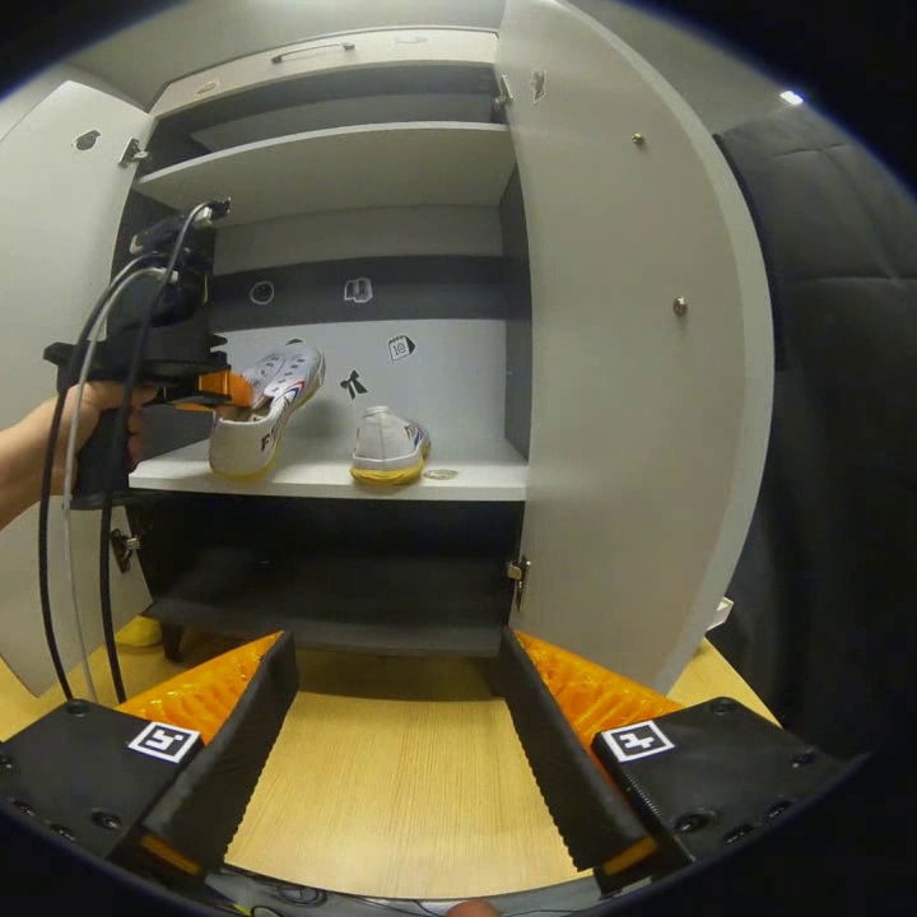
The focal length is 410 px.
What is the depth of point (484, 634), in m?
0.413
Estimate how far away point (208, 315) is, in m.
0.601
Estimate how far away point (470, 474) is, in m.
0.422
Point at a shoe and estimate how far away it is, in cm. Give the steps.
Position in the image: (394, 441)
Edge pixels: (355, 441), (429, 453)
Size in pixels = sqrt((429 - 355)**2 + (453 - 441)**2) = 75 px
Actual size ~ 7.0 cm
Depth = focal length * actual size / size in pixels = 410 * 7.0 / 75 = 38.3 cm
